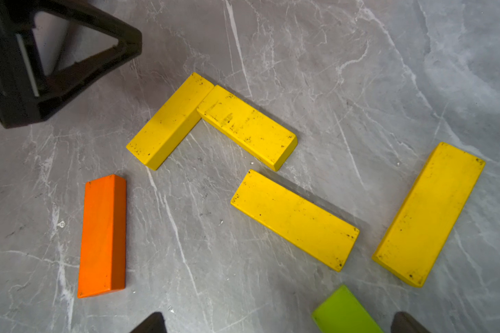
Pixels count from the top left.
The estimated length of the yellow block at column 407, row 251 is 0.092 metres.
The estimated length of the orange bar at column 105, row 195 is 0.089 metres.
The estimated length of the yellow bar at column 169, row 125 is 0.089 metres.
A grasp on the yellow bar at column 169, row 125 requires a jaw opening of about 0.033 metres.
The camera is separated from the yellow block at column 407, row 251 by 0.146 metres.
